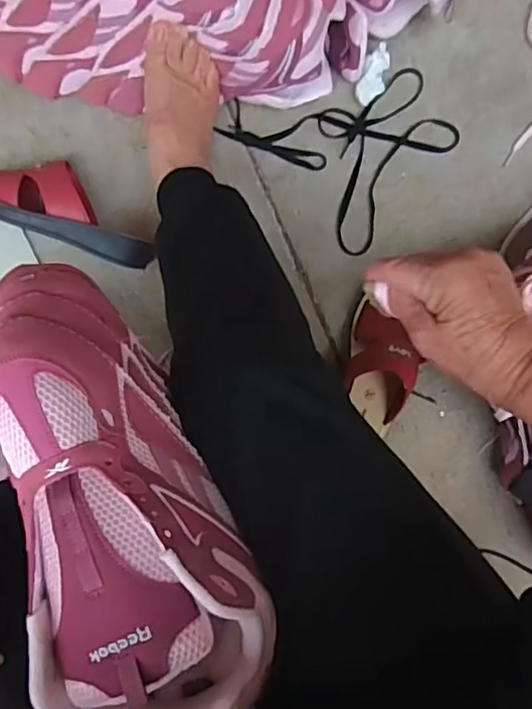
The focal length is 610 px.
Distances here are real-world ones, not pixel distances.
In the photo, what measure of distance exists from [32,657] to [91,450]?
4.19 inches

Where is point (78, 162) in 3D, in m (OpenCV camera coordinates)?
(-0.228, -0.233, 0.739)

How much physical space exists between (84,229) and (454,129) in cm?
43.3

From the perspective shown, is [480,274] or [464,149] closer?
[480,274]

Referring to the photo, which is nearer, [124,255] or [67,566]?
[67,566]

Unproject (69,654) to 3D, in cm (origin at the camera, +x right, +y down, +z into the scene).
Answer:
(-10.1, 15.4, 31.3)

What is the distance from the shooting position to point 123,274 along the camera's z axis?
0.731 meters

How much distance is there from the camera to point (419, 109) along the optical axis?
71.0 centimetres

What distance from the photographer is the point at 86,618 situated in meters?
0.308

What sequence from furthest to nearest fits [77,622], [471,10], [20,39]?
[471,10]
[20,39]
[77,622]

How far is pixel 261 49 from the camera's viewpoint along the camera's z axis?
0.584 metres

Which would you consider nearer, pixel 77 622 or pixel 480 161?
pixel 77 622

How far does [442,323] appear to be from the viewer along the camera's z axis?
34.0cm

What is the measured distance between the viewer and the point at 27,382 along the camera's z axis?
331mm

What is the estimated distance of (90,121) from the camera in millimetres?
727

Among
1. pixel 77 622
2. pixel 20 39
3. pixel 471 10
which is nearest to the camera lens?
pixel 77 622

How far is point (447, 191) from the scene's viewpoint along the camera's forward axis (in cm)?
71.7

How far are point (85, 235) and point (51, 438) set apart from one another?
0.381 m

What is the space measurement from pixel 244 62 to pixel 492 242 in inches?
13.51

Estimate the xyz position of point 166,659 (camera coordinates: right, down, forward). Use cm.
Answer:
(-5.0, 15.3, 30.7)

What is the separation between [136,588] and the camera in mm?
312

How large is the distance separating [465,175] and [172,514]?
0.559 meters

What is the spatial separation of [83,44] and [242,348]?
1.353ft
